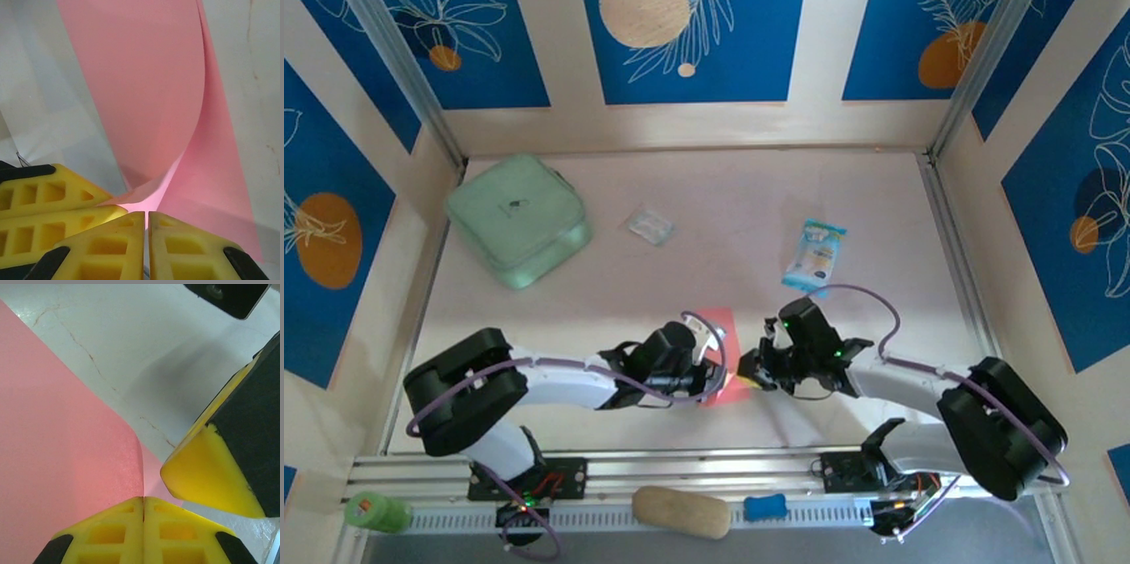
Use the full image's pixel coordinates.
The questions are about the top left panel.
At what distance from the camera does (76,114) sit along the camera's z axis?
0.658 feet

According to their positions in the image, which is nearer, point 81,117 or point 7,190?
point 7,190

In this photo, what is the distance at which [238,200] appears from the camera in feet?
0.32

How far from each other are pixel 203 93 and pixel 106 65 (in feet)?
0.22

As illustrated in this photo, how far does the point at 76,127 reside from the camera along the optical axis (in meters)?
0.21

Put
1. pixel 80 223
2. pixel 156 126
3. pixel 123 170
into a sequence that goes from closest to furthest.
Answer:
pixel 80 223, pixel 156 126, pixel 123 170

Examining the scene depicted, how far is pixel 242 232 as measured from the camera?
0.10 metres

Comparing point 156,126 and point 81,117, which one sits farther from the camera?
point 81,117

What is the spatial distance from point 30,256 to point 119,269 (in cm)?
5.2

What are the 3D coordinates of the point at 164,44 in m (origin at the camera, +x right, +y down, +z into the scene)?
(0.010, -0.040, 0.096)

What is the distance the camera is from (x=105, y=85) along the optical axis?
145 millimetres

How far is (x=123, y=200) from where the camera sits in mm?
108

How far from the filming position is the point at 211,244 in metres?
0.07

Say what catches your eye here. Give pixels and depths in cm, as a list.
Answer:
- soft curl (157,87): 10.9 cm

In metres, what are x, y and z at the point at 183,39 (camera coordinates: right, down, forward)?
(0.017, -0.039, 0.088)

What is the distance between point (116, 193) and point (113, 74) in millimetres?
108

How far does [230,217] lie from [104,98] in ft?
0.34

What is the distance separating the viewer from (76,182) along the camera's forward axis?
0.11m
